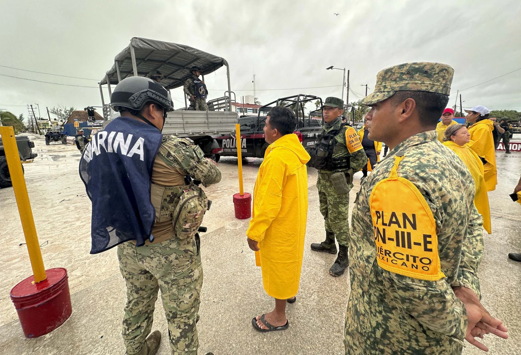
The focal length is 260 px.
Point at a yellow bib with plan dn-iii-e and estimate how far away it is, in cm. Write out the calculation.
Position in the image: (404, 229)
Edge pixels: (395, 157), (421, 279)
Apparent span = sqrt((421 - 395)^2 + (279 - 157)^2) = 125 px
True span: about 33.9 cm
Depth = focal length * true span / apparent span = 260 * 33.9 / 125 = 70.5 cm
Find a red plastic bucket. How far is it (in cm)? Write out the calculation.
Position in the image: (43, 303)
Edge pixels: (24, 333), (63, 268)
Apparent span = sqrt((63 - 24)^2 + (333 - 268)^2) = 76 px
True span: about 44.1 cm
Depth = focal length * true span / apparent span = 260 * 44.1 / 76 = 150.9 cm
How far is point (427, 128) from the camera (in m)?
0.832
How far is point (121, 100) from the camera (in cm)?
112.0
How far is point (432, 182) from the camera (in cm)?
70.9
